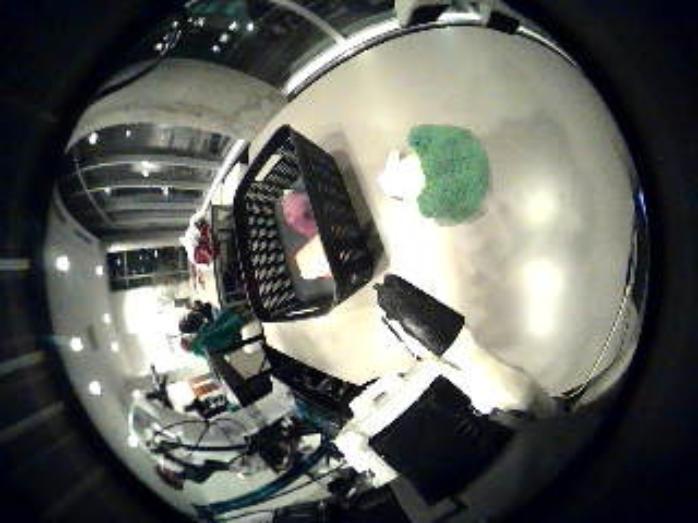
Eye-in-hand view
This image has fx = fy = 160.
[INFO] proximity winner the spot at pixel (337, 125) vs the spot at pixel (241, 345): The spot at pixel (337, 125)
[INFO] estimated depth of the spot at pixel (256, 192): 16.5in
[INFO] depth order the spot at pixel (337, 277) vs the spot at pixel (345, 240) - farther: The spot at pixel (345, 240)
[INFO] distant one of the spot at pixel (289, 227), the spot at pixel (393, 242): The spot at pixel (289, 227)
